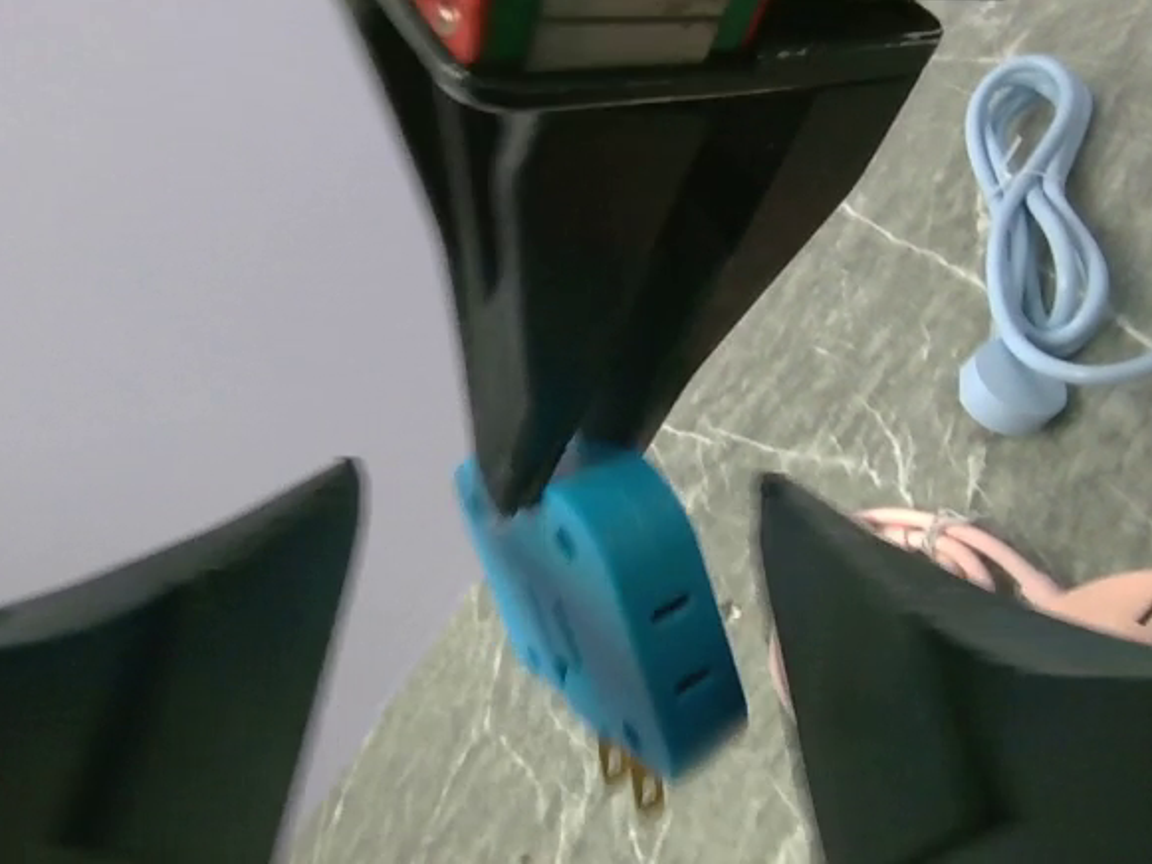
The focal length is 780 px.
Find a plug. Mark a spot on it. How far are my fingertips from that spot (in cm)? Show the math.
Where the fingertips would meet: at (557, 486), depth ≈ 14.9 cm
Plug: at (601, 607), depth ≈ 12.1 cm
Forward = object depth - fingertip depth = 12.1 - 14.9 = -2.8 cm
Right of the fingertips ≈ 0.8 cm
Down from the fingertips ≈ 1.6 cm
Straight-line distance = √(forward² + right² + down²) = √((-2.8)² + 0.8² + 1.6²) = 3.3 cm
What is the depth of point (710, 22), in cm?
6.9
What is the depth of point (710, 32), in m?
0.070
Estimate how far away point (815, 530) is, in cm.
11.2
